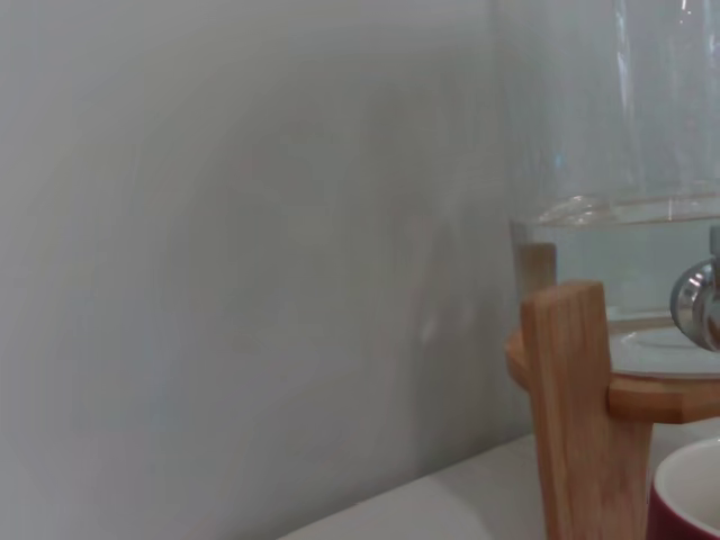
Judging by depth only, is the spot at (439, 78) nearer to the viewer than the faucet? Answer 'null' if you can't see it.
no
